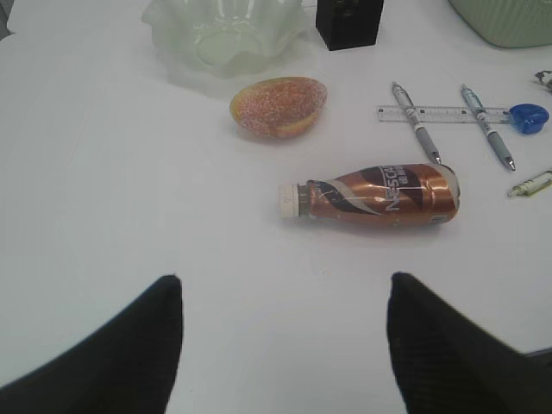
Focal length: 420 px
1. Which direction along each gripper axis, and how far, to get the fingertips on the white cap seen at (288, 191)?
right: 0.007 m, down: 0.070 m, forward: 0.273 m
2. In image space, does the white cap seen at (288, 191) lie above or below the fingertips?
above
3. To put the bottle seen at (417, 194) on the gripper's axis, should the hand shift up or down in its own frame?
down
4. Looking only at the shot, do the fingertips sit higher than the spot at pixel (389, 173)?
no
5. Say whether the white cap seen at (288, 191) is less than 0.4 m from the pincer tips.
yes
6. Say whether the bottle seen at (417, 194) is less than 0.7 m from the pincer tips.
yes
